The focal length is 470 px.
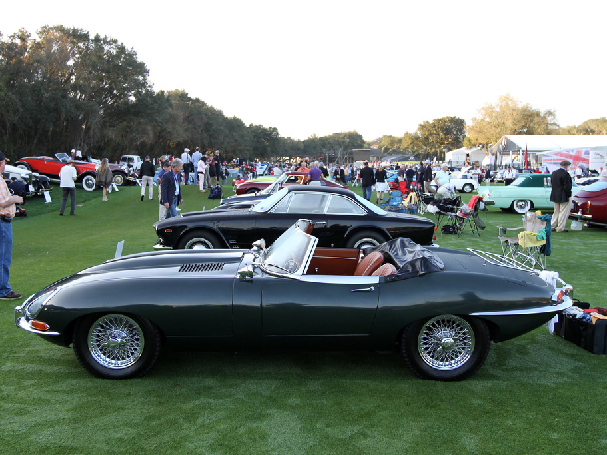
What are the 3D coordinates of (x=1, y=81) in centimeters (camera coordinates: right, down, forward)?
(-1832, -885, 2836)

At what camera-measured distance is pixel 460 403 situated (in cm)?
352

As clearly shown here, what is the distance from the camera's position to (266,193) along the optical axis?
11.6 meters

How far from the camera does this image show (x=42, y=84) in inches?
1296

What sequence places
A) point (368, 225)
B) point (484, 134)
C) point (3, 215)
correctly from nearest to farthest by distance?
point (3, 215)
point (368, 225)
point (484, 134)

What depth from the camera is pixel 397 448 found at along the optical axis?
2.94 meters

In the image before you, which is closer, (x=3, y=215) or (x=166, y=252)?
(x=166, y=252)

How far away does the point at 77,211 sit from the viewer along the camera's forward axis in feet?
51.9

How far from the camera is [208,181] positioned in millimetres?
22868

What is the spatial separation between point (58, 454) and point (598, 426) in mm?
3452

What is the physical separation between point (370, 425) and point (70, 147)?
134ft

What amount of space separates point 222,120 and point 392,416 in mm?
75952

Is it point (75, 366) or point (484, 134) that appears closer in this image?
point (75, 366)

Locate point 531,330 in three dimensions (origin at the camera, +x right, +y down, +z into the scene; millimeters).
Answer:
(1897, 855, 3999)

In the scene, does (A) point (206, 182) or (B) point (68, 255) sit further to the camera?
(A) point (206, 182)

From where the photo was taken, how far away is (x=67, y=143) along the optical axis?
38.2 meters

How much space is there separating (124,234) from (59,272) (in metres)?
4.21

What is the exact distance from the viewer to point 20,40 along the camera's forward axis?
32.5m

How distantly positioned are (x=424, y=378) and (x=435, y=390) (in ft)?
0.54

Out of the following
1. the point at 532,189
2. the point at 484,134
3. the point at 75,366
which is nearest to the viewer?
the point at 75,366

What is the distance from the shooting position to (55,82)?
34.3 metres

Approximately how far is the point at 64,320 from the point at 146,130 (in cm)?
4819

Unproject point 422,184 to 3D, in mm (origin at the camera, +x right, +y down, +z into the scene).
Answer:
(5614, -2051, 22622)
